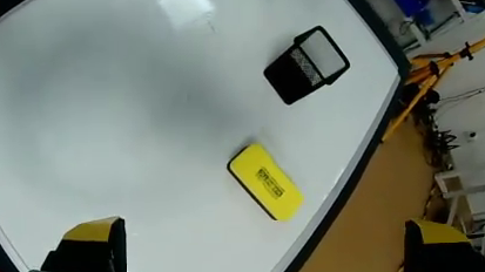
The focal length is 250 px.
1. Find the depth of the yellow eraser @ column 253, row 167.
A) 15.1cm
B) 31.1cm
B
2. Check whether the yellow eraser @ column 253, row 167 measures more than 8.4cm from side to side.
A) No
B) Yes
A
